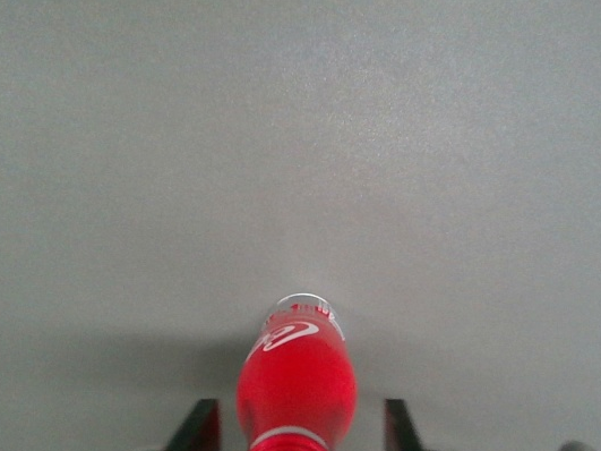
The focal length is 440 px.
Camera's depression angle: 89 degrees
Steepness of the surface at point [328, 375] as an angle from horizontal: 73 degrees
